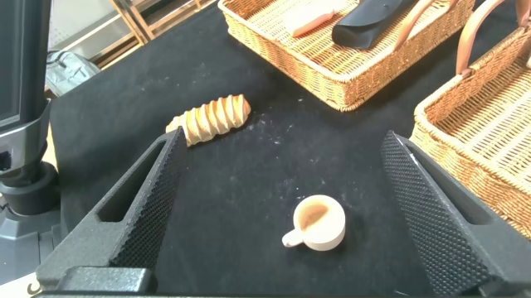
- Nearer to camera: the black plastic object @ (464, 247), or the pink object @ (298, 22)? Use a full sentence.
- In the comparison between the black plastic object @ (464, 247) and the pink object @ (298, 22), the closer to the camera is the black plastic object.
